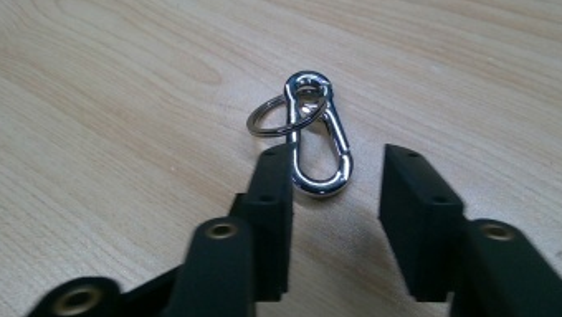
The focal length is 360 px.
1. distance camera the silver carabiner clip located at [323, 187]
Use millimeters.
Relative to the camera, the silver carabiner clip located at [323, 187] sits at a depth of 116 millimeters.
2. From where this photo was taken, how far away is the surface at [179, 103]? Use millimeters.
Relative to the camera, the surface at [179, 103] sits at a depth of 146 millimeters.
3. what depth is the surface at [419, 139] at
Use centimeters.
Measured from the camera, the surface at [419, 139] is 12.6 centimeters away.
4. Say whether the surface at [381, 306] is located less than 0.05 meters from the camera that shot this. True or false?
False.
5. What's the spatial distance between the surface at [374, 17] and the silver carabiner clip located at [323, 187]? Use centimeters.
The Euclidean distance from the surface at [374, 17] to the silver carabiner clip located at [323, 187] measures 8.6 centimeters.
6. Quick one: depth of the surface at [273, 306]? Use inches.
In this image, the depth of the surface at [273, 306] is roughly 4.2 inches.
